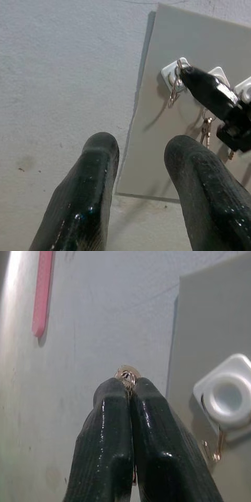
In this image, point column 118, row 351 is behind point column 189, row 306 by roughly 7.7 cm.
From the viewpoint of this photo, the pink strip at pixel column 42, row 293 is 48.2 cm away.
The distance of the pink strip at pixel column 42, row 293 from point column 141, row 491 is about 51.4 cm.
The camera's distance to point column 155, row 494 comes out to 6.4 cm.
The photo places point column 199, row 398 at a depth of 14.5 cm.
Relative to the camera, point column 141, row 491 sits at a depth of 6.7 cm.
